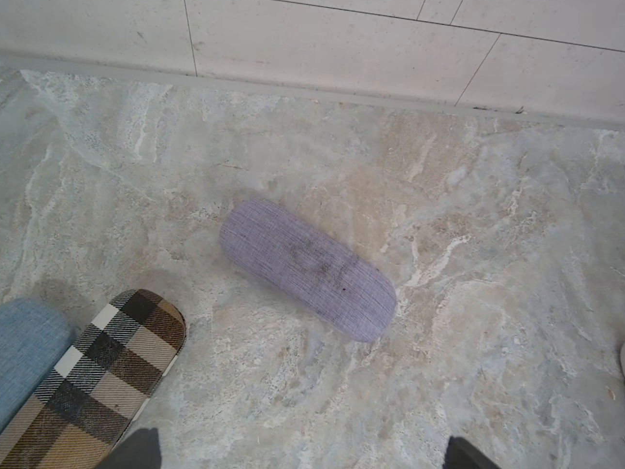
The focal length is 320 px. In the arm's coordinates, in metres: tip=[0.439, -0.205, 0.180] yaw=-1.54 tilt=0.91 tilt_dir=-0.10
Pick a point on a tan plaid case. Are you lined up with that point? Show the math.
Tan plaid case: at (68, 427)
Spot straight below the gripper: (270, 423)
Error right in the picture ≈ -0.126 m
Error up in the picture ≈ 0.000 m
Picture right, in the arm's axes = (cos(yaw), sin(yaw)) = (cos(-1.54), sin(-1.54)) = (0.031, -1.000)
Picture up, in the arm's axes = (-sin(yaw), cos(yaw)) = (1.000, 0.031)
Move = error right × picture right + error up × picture up = -0.126 × (0.031, -1.000) + 0.000 × (1.000, 0.031) = (-0.004, 0.126) m
Target = tip + move = (0.439, -0.205) + (-0.004, 0.126) = (0.435, -0.079) m
Distance to move = √((-0.004)² + 0.126²) = 0.126 m
Lined up (within 0.02 m)? 0.126 ≥ 0.02, so no
